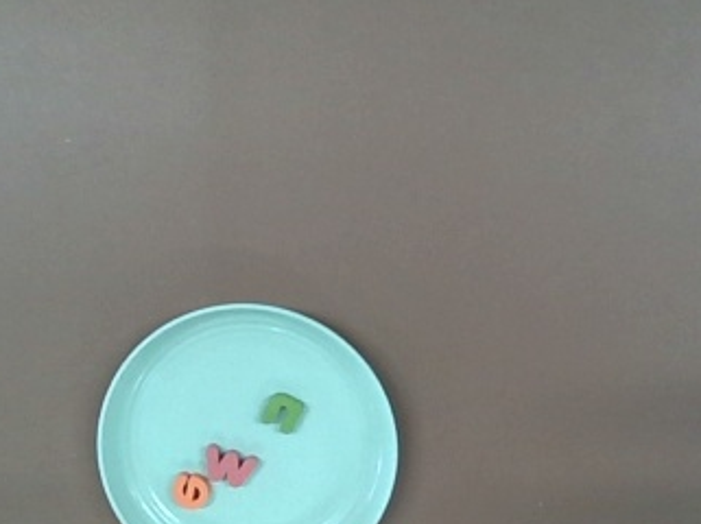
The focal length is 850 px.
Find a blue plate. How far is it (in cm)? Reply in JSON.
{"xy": [195, 383], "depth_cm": 57.0}
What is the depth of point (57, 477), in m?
0.592
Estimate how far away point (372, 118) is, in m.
0.541
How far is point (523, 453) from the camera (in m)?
0.575
